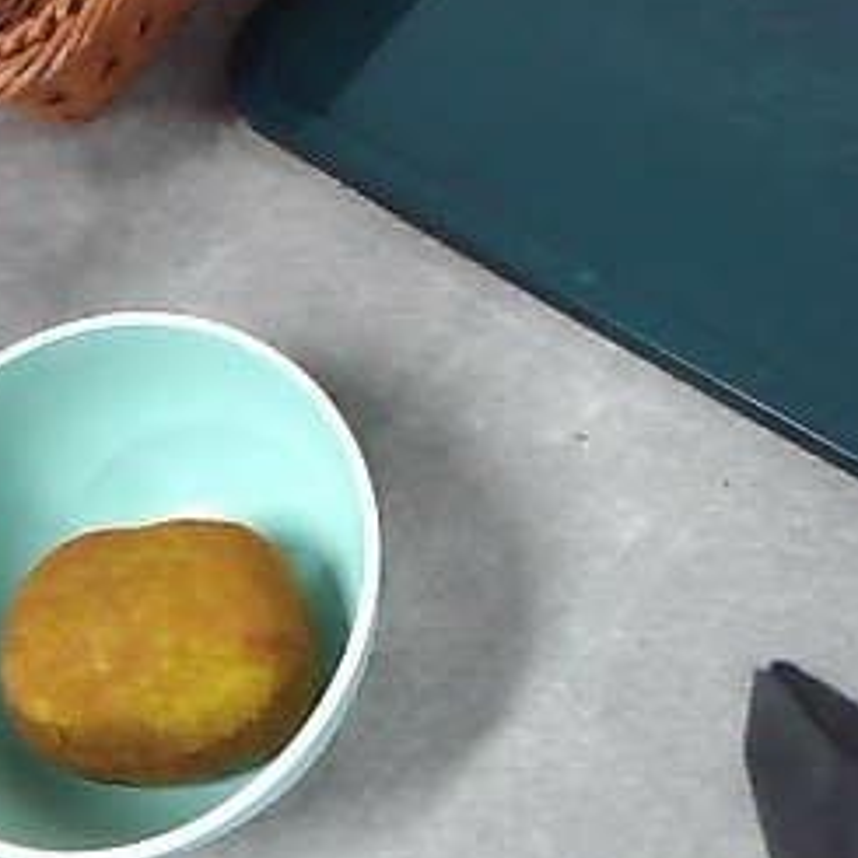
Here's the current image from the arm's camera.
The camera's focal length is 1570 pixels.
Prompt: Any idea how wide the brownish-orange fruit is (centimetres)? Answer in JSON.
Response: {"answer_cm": 6.9}

